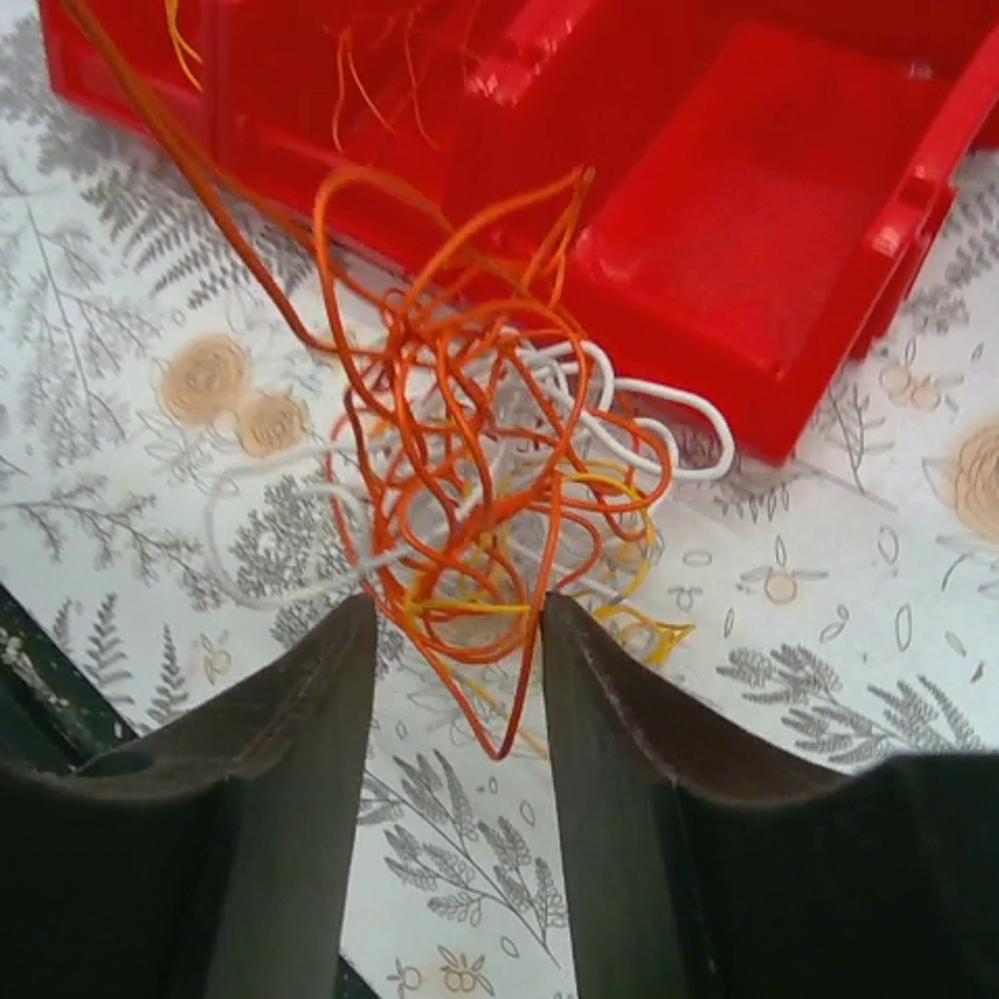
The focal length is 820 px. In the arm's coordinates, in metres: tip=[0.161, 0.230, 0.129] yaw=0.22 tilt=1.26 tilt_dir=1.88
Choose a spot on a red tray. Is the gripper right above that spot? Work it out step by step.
Red tray: at (777, 144)
Where the gripper would land: (564, 703)
Error right in the picture ≈ 0.089 m
Error up in the picture ≈ 0.194 m
Picture right, in the arm's axes = (cos(yaw), sin(yaw)) = (cos(0.22), sin(0.22)) = (0.976, 0.218)
Picture up, in the arm's axes = (-sin(yaw), cos(yaw)) = (-0.218, 0.976)
Move = error right * picture right + error up * picture up = 0.089 * (0.976, 0.218) + 0.194 * (-0.218, 0.976) = (0.045, 0.209) m
Goal = tip + move = (0.161, 0.230) + (0.045, 0.209) = (0.206, 0.439) m
Length of the move = sqrt(0.045^2 + 0.209^2) = 0.214 m
Lined up (within 0.02 m)? 0.214 >= 0.02, so no
